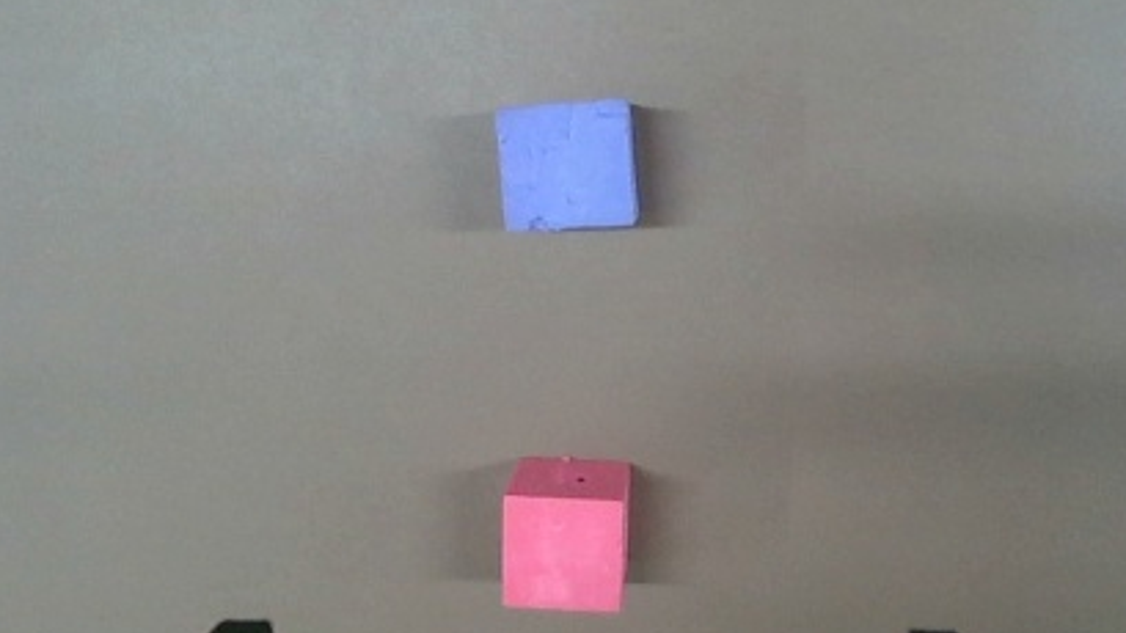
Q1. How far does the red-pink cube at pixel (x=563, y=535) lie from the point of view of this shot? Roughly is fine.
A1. 0.53 m

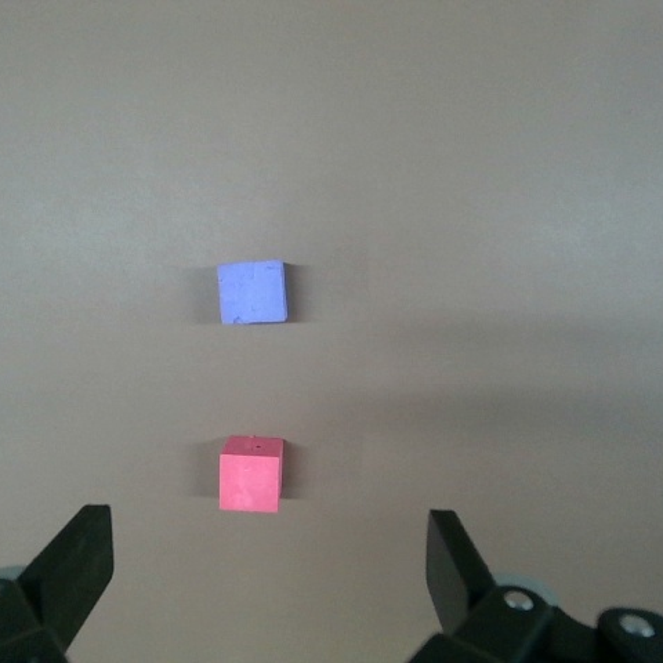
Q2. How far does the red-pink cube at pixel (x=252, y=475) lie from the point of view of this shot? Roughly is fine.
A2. 0.54 m

